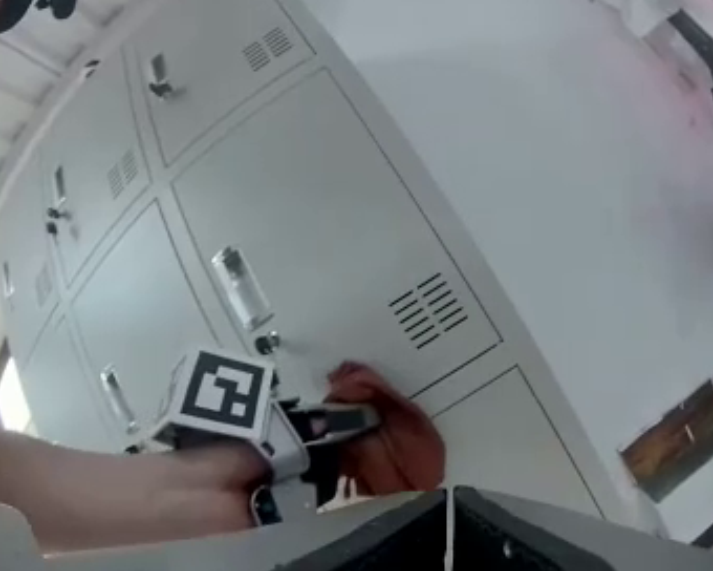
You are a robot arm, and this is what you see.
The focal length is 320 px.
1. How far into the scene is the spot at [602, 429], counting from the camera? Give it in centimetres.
57.6 cm
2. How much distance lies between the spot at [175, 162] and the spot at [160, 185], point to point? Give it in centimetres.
3.8 cm
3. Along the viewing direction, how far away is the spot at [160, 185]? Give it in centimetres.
45.1 cm
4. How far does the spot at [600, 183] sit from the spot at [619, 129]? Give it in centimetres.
19.5 cm
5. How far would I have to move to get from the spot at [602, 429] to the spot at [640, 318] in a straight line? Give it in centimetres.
30.7 cm
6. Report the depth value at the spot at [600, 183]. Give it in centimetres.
65.1 cm
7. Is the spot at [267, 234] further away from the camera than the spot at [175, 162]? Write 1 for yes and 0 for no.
0
